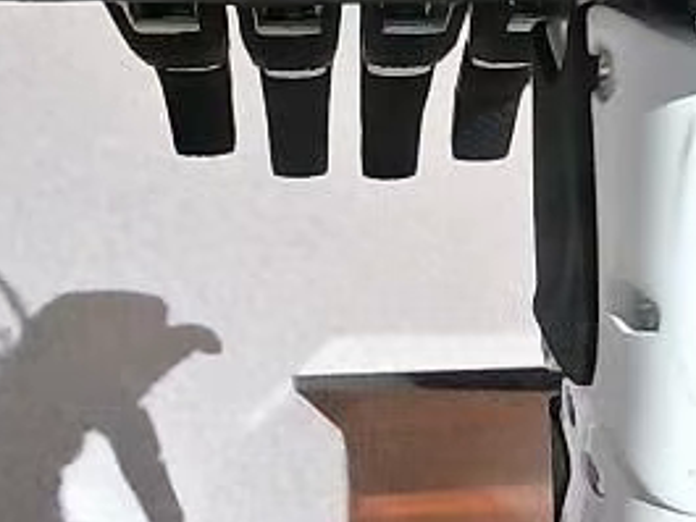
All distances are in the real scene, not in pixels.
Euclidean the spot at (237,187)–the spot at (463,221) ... 20 cm
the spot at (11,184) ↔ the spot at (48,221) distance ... 4 cm
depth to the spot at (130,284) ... 60 cm
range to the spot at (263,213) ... 65 cm
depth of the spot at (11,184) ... 59 cm
